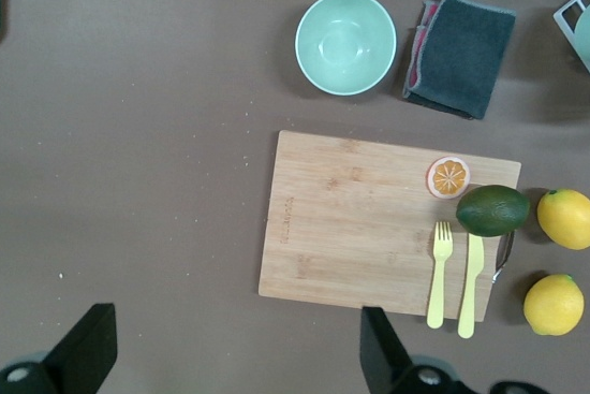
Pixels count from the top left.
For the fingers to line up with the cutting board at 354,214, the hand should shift 13.1 centimetres to the right.
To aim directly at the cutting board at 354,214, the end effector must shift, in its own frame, down.
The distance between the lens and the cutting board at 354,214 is 56.9 centimetres.
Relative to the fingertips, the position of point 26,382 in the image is lower.
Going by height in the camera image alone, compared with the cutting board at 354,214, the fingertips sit lower.
